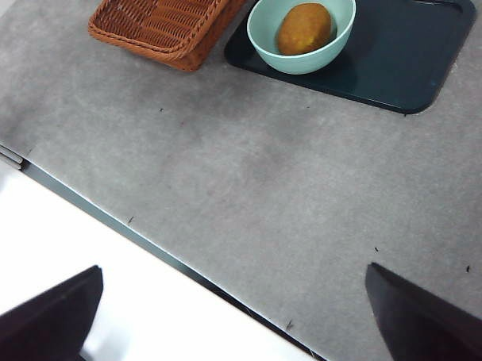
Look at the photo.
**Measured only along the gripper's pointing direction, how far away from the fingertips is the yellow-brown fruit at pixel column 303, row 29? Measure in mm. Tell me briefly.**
That'd be 338 mm.

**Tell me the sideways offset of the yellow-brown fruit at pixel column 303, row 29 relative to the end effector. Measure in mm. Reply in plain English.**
Roughly 78 mm to the right for the yellow-brown fruit at pixel column 303, row 29.

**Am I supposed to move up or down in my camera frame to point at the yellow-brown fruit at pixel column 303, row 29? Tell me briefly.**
Move the hand up.

